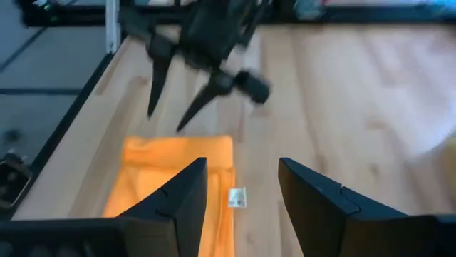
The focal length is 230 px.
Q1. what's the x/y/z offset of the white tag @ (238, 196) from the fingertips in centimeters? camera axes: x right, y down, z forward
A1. (0.3, 6.3, 16.9)

